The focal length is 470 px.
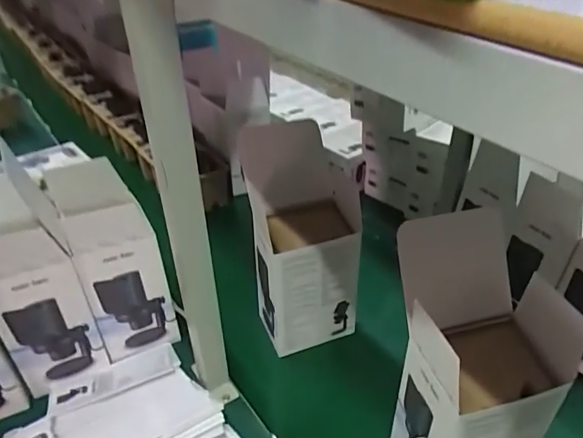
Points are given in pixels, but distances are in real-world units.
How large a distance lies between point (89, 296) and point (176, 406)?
0.20 m

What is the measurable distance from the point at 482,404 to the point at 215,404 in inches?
15.36

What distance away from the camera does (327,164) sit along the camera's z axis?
1.26 meters

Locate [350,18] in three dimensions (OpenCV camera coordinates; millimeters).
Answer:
(34, -112, 270)

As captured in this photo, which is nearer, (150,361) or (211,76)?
(150,361)

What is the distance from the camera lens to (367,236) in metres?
1.14

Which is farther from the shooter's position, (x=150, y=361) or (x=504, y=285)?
(x=150, y=361)

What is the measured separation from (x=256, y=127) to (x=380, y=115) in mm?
382

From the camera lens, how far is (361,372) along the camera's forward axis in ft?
2.79

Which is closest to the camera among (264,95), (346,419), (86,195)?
(86,195)

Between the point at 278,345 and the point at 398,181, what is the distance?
0.52 meters

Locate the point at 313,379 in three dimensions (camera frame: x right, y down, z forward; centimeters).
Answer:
(4.2, 30.6, 87.7)

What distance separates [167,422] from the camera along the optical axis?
2.216 ft

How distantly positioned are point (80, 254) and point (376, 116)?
0.67 meters

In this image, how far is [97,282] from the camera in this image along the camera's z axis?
0.70 meters

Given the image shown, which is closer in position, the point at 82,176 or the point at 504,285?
the point at 504,285

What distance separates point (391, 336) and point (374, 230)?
0.27m

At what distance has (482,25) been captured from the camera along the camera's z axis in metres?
0.20

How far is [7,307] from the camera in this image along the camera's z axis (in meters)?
0.66

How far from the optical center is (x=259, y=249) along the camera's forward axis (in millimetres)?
756

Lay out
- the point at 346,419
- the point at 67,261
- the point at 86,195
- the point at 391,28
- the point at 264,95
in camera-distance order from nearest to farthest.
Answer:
the point at 391,28 → the point at 67,261 → the point at 86,195 → the point at 346,419 → the point at 264,95

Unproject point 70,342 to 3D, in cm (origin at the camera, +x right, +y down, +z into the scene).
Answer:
(-32.9, 18.8, 73.2)

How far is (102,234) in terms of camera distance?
68.0cm
